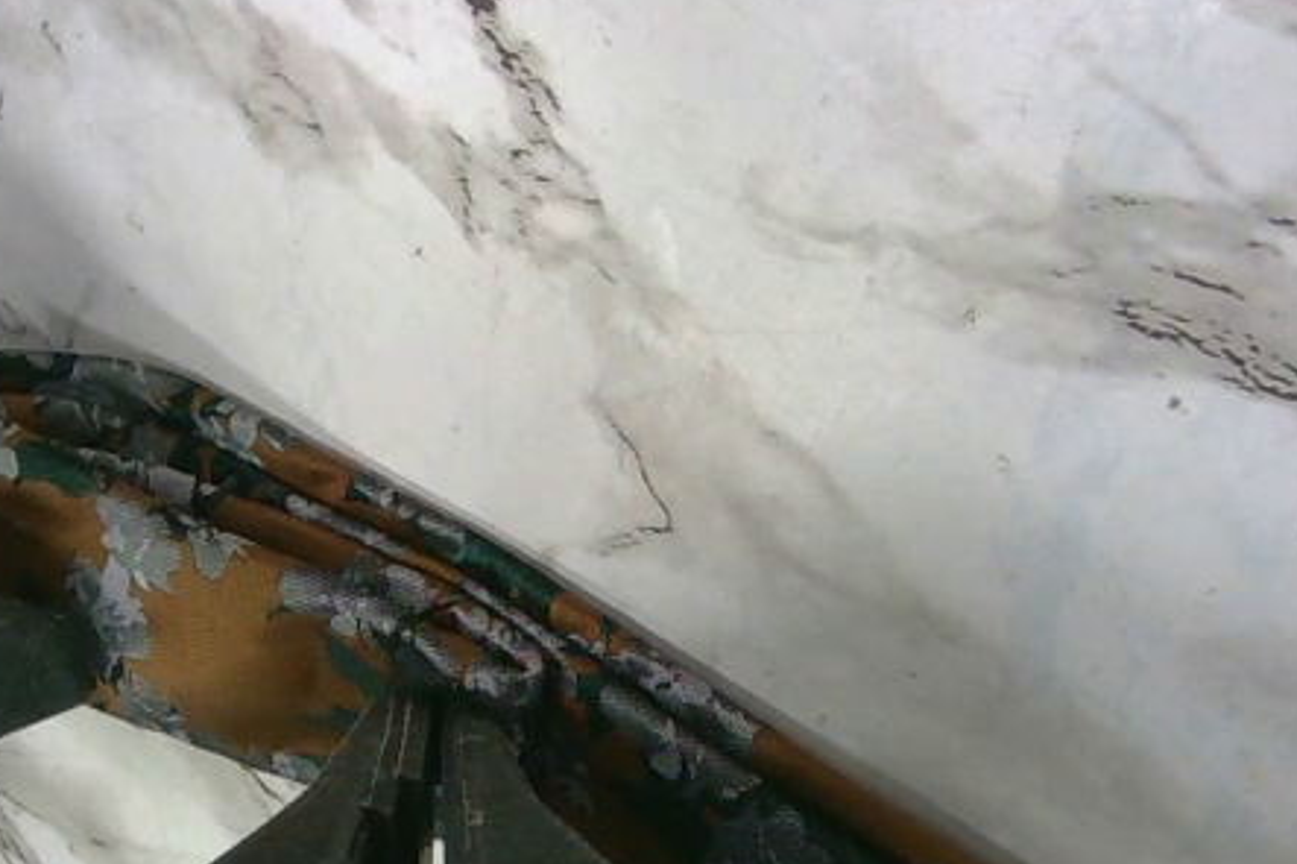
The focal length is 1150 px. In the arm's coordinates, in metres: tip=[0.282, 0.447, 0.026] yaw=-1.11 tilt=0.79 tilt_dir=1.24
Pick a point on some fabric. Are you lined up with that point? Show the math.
Fabric: at (259, 584)
Going straight down, the gripper lands at: (488, 694)
Offset right in the picture ≈ -0.019 m
Offset up in the picture ≈ 0.020 m
Picture right, in the arm's axes = (cos(yaw), sin(yaw)) = (cos(-1.11), sin(-1.11)) = (0.445, -0.896)
Picture up, in the arm's axes = (-sin(yaw), cos(yaw)) = (0.896, 0.445)
Move = offset right × picture right + offset up × picture up = -0.019 × (0.445, -0.896) + 0.020 × (0.896, 0.445) = (0.009, 0.026) m
Target = tip + move = (0.282, 0.447) + (0.009, 0.026) = (0.291, 0.473) m
Length of the move = √(0.009² + 0.026²) = 0.028 m
Lined up (within 0.02 m)? 0.028 ≥ 0.02, so no
